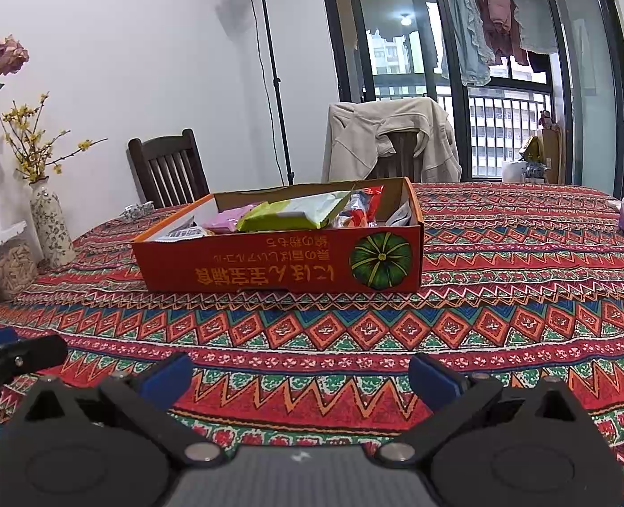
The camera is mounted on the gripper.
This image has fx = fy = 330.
| point [569, 194] camera range (meters) | 0.59 |
| camera range to point [462, 88] (meters) | 1.81 |
| greater camera distance (point [57, 133], point [330, 27]) | point [330, 27] |
